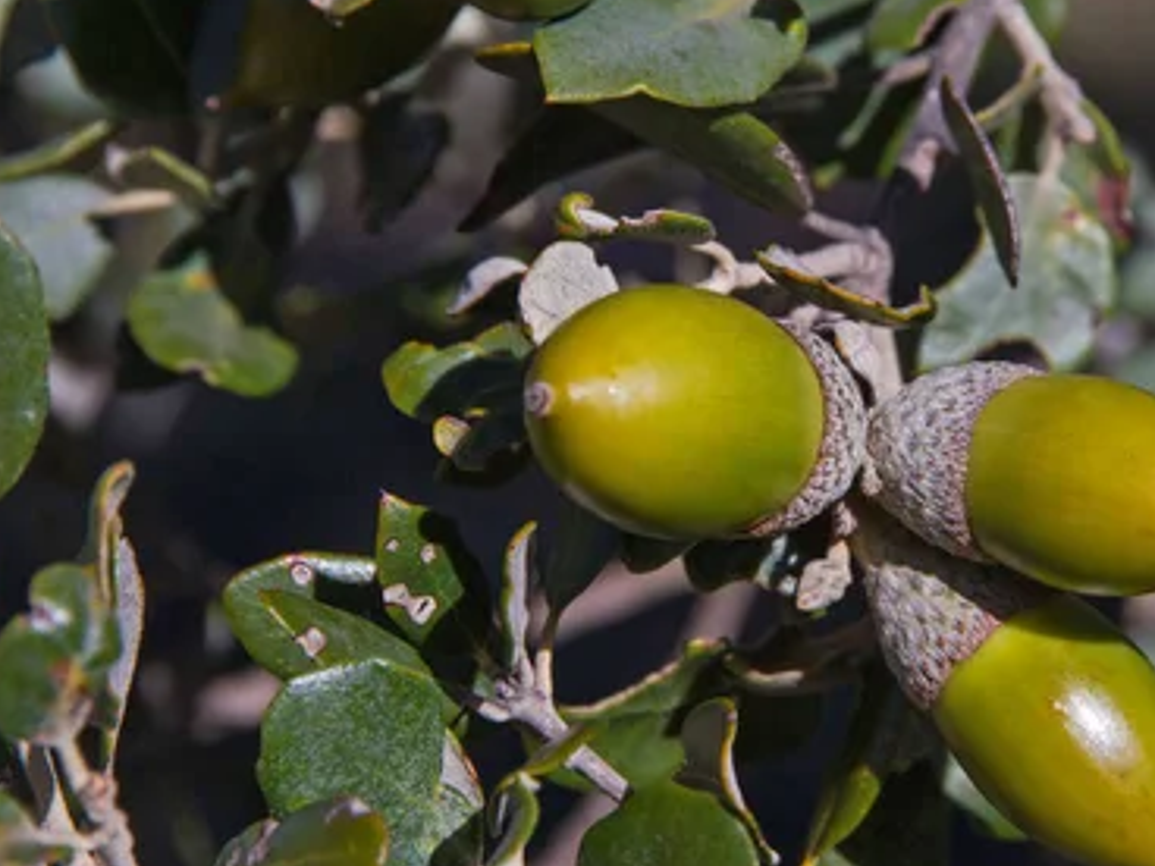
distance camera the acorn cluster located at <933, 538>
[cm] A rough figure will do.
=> 19 cm.
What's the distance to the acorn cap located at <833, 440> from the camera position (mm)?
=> 191 mm.
